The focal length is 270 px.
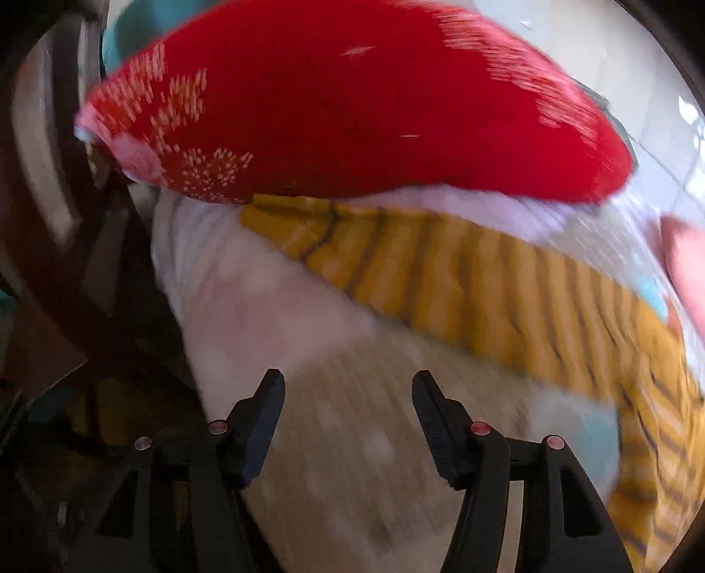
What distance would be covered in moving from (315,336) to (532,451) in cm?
15.7

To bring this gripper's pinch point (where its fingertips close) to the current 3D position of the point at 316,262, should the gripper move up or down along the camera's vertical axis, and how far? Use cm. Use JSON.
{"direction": "up", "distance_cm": 7.1}

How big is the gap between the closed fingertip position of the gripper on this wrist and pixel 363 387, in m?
0.046

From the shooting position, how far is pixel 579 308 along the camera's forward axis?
201mm

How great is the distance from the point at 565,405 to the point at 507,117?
28.6 centimetres

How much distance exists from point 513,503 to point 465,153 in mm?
326

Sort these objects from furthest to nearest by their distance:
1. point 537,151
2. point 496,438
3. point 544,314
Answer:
point 537,151, point 544,314, point 496,438

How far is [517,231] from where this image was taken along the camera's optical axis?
0.275 meters

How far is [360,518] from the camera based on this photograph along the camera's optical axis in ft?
0.395

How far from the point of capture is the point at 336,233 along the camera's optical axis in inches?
9.52

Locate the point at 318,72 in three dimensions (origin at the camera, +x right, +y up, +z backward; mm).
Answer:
(-23, 178, -152)

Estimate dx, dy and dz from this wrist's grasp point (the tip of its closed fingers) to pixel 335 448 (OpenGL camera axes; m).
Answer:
(-0.009, -0.052, -0.018)

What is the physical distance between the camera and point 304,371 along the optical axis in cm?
17.7

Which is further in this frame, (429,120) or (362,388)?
(429,120)

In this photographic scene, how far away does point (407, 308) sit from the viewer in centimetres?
20.4

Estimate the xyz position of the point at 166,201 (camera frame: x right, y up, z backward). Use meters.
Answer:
(-0.250, 0.139, -0.292)

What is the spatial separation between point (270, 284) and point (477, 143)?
0.850 feet

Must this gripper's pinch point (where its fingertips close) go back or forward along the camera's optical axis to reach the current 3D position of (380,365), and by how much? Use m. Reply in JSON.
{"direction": "forward", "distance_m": 0.051}

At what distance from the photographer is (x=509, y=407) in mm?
161

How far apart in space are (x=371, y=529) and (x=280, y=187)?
0.292 m

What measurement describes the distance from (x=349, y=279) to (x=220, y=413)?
0.482ft

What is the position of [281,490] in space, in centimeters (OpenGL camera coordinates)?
(-4.1, -11.6, -13.4)

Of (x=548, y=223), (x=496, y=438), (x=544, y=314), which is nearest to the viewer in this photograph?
(x=496, y=438)

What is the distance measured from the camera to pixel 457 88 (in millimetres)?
183

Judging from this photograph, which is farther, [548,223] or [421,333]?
[548,223]

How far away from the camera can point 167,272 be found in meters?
0.302

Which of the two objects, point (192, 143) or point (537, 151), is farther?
point (537, 151)
